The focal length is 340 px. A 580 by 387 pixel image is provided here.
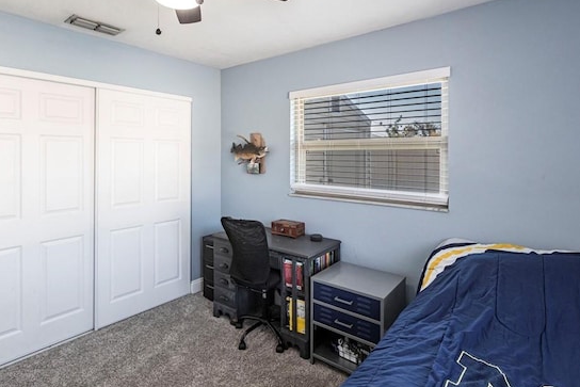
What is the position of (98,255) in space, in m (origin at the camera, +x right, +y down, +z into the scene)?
(-1.68, 0.54, 2.89)

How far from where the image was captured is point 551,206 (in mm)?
2167

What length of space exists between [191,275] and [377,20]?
118 inches

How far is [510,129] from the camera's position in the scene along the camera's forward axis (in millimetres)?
2276

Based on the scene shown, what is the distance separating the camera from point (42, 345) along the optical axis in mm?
2547

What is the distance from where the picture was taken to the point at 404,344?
1.52m

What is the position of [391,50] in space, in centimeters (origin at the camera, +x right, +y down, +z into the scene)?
(78, -110, 272)

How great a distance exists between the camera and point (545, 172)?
7.15 feet

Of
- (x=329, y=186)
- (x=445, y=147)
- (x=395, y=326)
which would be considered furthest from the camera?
(x=329, y=186)

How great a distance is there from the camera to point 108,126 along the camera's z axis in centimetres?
291

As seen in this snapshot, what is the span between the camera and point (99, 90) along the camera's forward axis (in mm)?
2832

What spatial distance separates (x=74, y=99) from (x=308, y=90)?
1.98 m

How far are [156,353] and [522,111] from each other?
3053 millimetres

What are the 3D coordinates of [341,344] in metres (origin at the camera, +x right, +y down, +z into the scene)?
(0.38, 1.12, 2.52)

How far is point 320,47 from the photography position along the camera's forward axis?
10.2 feet

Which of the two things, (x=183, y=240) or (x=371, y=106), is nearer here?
(x=371, y=106)

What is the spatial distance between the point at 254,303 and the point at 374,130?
191cm

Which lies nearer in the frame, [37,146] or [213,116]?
[37,146]

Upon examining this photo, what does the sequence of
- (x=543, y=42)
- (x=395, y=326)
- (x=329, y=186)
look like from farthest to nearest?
(x=329, y=186) > (x=543, y=42) > (x=395, y=326)

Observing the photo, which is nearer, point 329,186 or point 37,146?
point 37,146

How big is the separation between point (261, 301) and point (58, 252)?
1.79 m

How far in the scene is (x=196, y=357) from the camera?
2.52 meters

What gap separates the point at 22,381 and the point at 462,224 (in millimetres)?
3189
